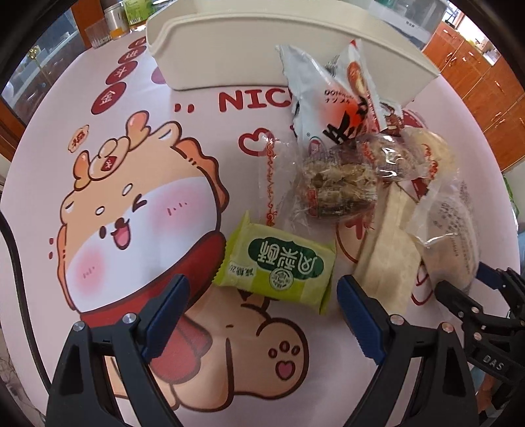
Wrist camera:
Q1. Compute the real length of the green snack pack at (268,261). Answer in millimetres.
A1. Best guess, 66 millimetres.

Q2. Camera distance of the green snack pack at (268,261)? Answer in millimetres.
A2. Approximately 111 millimetres.

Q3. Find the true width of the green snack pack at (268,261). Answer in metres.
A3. It measures about 0.038 metres.

